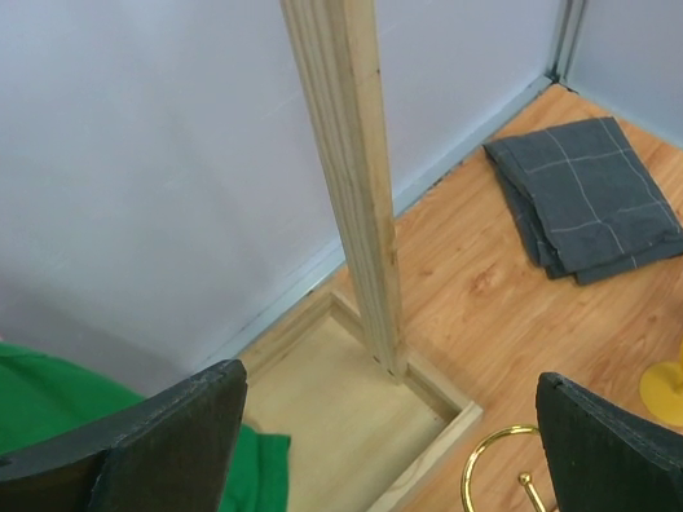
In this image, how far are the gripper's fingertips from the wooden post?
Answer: 5.9 inches
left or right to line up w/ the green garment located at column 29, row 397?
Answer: left
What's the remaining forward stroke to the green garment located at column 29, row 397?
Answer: 3.3 inches
